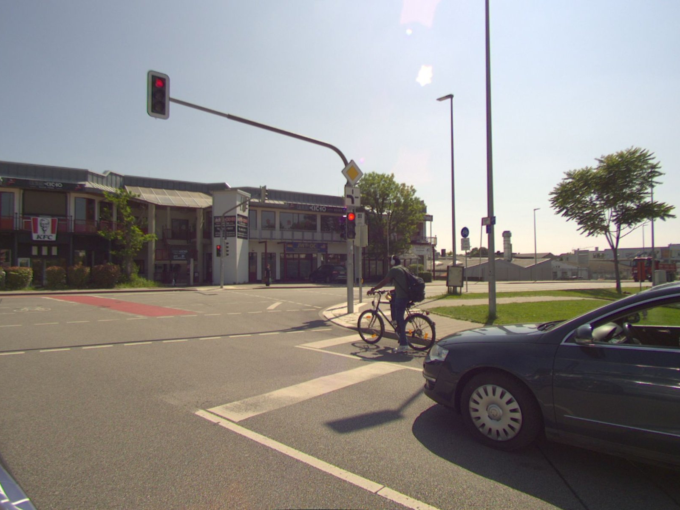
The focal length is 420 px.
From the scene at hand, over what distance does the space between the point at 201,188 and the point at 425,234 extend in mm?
27374

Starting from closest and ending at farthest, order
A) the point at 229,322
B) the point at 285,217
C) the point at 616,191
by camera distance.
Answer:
the point at 229,322
the point at 616,191
the point at 285,217

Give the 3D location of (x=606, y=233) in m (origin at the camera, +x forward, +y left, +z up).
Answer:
(27.74, -16.92, 1.30)

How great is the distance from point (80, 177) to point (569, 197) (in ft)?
116

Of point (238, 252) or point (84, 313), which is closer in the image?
point (84, 313)

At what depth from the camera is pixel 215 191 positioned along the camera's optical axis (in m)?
40.3

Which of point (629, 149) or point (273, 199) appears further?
point (273, 199)

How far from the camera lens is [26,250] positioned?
97.5 ft

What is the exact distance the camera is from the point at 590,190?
90.1 feet

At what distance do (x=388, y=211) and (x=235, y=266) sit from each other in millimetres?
18479

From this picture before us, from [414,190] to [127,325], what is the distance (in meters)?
35.9

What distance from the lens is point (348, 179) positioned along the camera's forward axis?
1300cm

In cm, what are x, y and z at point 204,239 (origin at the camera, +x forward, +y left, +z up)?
(3736, 1213, 137)

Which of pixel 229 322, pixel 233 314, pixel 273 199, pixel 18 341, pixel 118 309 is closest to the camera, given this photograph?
pixel 18 341

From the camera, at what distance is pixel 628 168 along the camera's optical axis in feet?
86.5

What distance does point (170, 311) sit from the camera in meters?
13.5

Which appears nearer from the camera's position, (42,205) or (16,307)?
(16,307)

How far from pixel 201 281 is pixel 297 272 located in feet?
32.1

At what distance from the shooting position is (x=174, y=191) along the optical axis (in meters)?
38.6

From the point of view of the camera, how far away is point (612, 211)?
26.9 meters

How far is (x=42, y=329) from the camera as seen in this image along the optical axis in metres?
9.27

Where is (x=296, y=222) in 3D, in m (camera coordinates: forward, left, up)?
(49.77, 5.24, 3.70)

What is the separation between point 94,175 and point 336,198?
75.1ft
